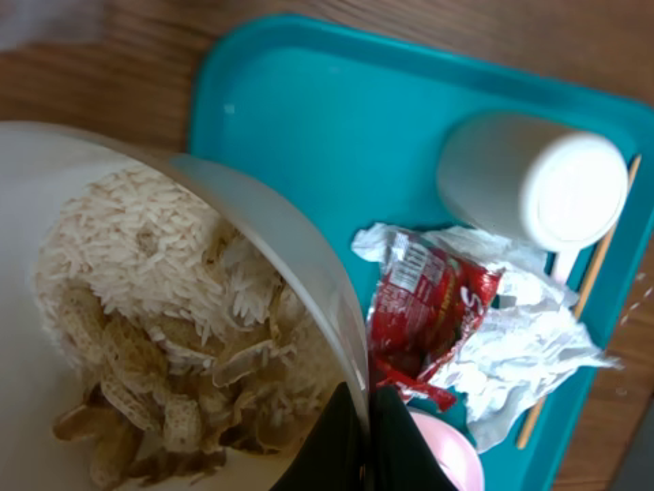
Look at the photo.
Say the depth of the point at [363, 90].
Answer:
Approximately 25.1 centimetres.
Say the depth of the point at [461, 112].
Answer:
Approximately 26.1 centimetres.
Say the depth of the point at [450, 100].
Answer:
Approximately 25.8 centimetres.
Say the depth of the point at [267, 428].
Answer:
Approximately 11.6 centimetres.
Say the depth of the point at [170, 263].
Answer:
Approximately 12.0 centimetres.
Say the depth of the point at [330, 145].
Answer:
Approximately 25.8 centimetres.
